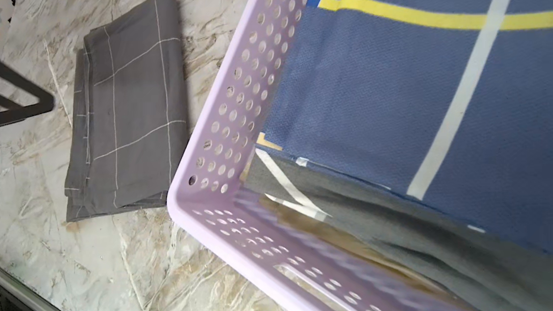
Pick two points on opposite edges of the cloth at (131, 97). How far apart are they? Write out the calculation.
Actual span: about 26.1 cm
Edges: (121, 212), (141, 3)
Span in the image = sqrt((141 - 121)^2 + (212 - 3)^2) = 210 px
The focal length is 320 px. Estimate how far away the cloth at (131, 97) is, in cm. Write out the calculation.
Depth = focal length * actual span / span in the image = 320 * 26.1 / 210 = 39.8 cm
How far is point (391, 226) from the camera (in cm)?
18.8
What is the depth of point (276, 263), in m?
0.222
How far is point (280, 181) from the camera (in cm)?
23.3
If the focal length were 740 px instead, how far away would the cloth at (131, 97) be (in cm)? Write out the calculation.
Depth = focal length * actual span / span in the image = 740 * 26.1 / 210 = 92.0 cm
